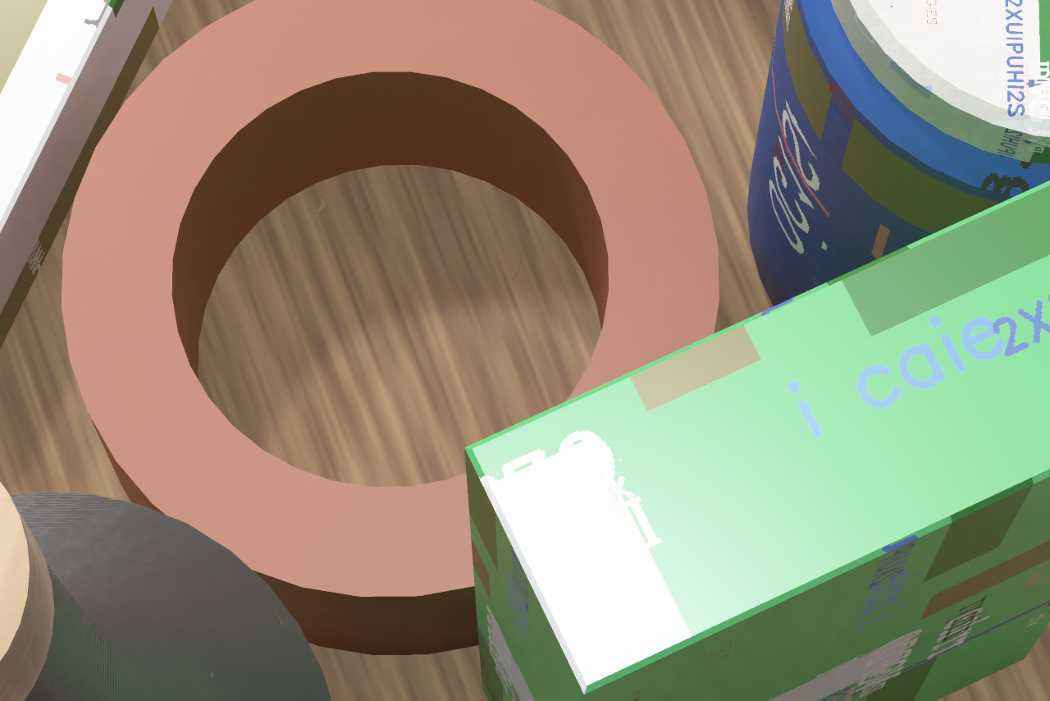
[request] Depth reading at point (130,175), in cm? Number only.
[reply] 59.4
[request] Which is farther from the spot the photo was taken from, point (536,460) or point (111,428)?
[reply] point (111,428)
[request] Order point (115,40) and point (924,78) by distance to the camera: which is closest?
[reply] point (924,78)
